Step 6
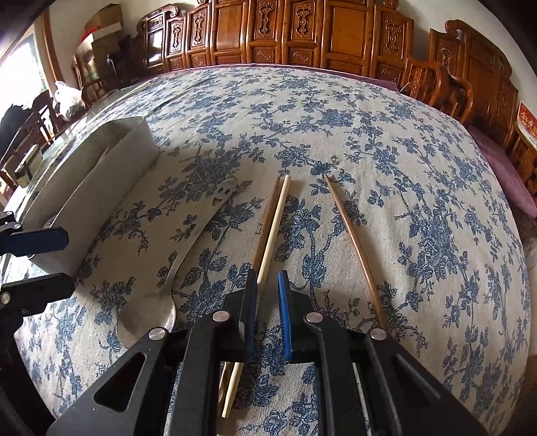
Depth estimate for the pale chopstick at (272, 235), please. From where the picture was taken, the pale chopstick at (272, 235) is about 0.149 m away.
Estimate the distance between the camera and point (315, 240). The image puts point (315, 240) at a depth of 0.150 m.
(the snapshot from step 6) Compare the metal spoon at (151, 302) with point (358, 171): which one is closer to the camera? Of the metal spoon at (151, 302) and point (358, 171), the camera is closer to the metal spoon at (151, 302).
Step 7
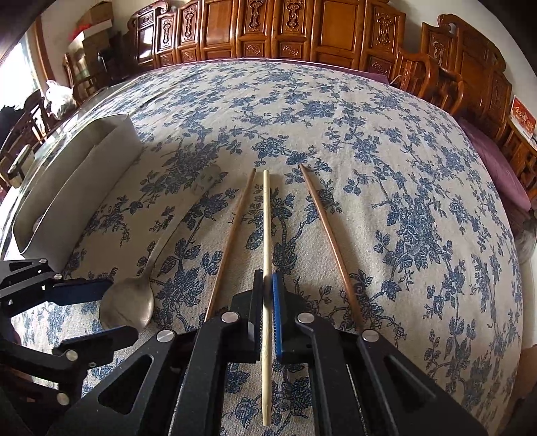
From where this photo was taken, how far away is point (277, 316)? In this image, the depth of point (277, 316) is roughly 0.083 m.
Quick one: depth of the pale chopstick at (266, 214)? The estimated depth of the pale chopstick at (266, 214) from the camera is 0.154 m.
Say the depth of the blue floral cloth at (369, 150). From the viewpoint of this photo, the blue floral cloth at (369, 150) is 0.204 m away.
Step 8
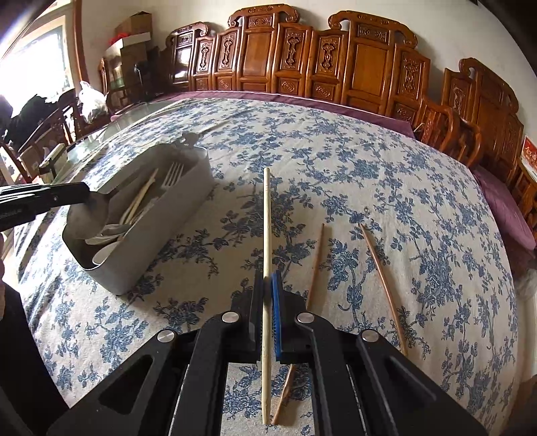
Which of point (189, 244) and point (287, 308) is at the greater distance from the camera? Of point (189, 244) and point (287, 308), the more remote from the camera is point (189, 244).
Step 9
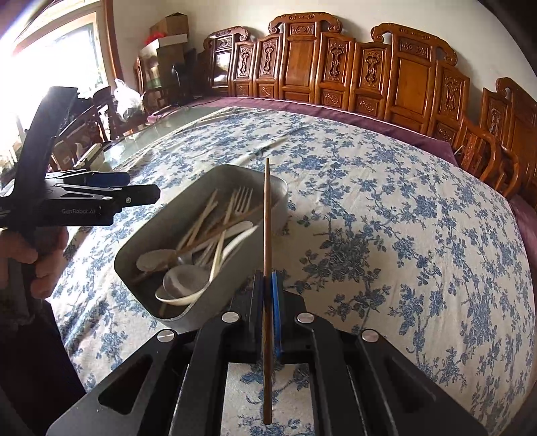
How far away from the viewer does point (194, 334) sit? Along the camera's viewing axis, point (194, 334) is 0.074 m out.
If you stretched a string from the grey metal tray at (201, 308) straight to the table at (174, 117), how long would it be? The grey metal tray at (201, 308) and the table at (174, 117) sit about 0.854 m from each other.
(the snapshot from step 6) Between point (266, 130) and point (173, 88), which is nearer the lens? Out of point (173, 88) and point (266, 130), closest to the camera is point (266, 130).
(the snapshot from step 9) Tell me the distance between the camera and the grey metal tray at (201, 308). In camera coordinates, the grey metal tray at (201, 308) has a depth of 0.161 m.
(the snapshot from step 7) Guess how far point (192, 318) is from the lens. Measured from the camera, point (192, 318) is 0.119 m away.
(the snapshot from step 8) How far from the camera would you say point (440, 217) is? The estimated depth of point (440, 217) from the camera is 0.244 m.
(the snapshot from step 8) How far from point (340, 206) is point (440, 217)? The Euclidean distance from point (440, 217) to point (340, 206) measures 0.183 m.
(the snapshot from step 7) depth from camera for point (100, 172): The camera is separated from point (100, 172) by 0.162 m.
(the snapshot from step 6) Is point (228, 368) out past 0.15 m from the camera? no
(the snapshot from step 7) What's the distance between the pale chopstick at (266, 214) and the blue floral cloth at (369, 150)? Between the pale chopstick at (266, 214) and the blue floral cloth at (369, 150), the distance is 0.148 m.
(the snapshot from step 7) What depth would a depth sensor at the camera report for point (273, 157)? Point (273, 157) appears at a camera distance of 0.197 m.
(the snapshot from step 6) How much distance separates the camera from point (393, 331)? Relative to the camera, point (393, 331) sits at a depth of 0.107 m.
